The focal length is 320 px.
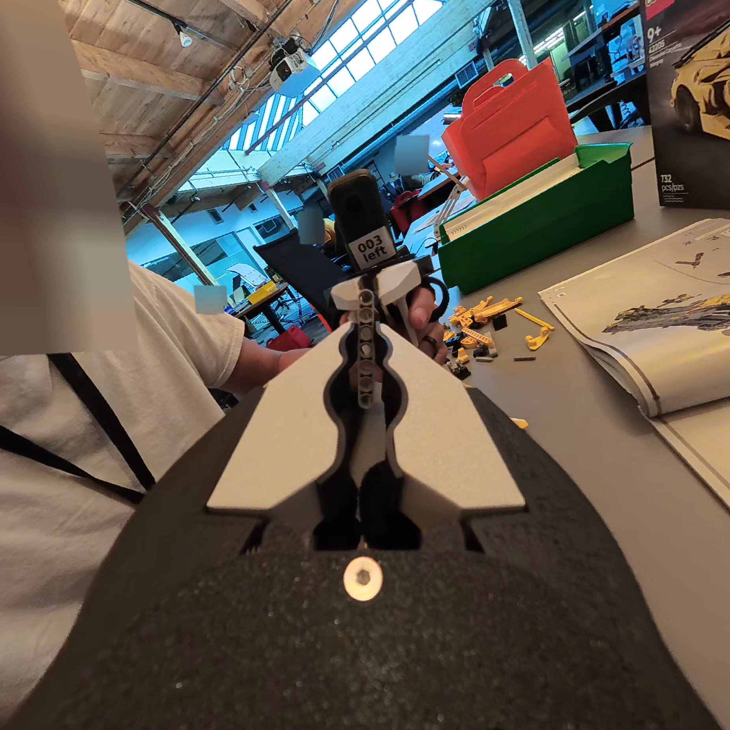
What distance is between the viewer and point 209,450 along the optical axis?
7.7 centimetres

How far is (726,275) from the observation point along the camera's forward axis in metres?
0.279

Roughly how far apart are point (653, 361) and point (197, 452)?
27.3 centimetres

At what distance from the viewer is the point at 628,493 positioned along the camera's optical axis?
0.641ft

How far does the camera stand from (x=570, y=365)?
0.304 m

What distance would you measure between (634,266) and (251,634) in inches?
19.18

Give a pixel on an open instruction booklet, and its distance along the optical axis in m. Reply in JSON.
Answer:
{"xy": [667, 330], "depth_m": 0.230}

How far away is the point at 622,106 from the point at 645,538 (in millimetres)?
3461

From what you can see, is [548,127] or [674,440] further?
[548,127]

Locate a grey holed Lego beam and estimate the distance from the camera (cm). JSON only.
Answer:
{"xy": [365, 352], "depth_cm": 14.0}

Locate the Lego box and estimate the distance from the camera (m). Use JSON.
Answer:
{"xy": [700, 83], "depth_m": 0.323}

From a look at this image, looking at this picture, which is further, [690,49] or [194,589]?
[690,49]

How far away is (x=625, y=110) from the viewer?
7.890 ft

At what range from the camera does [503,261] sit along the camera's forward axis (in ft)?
1.724

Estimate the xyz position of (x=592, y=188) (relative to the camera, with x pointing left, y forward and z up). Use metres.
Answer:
(-0.322, 0.443, 0.251)

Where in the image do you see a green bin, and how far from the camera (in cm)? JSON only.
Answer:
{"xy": [536, 230], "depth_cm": 48.9}

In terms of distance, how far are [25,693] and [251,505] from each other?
38.4cm

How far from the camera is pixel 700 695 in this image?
128 millimetres

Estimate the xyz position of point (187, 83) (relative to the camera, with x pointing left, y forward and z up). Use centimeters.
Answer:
(226.1, 400.2, 357.4)

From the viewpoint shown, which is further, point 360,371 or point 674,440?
point 674,440

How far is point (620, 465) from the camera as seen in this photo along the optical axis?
8.27 inches
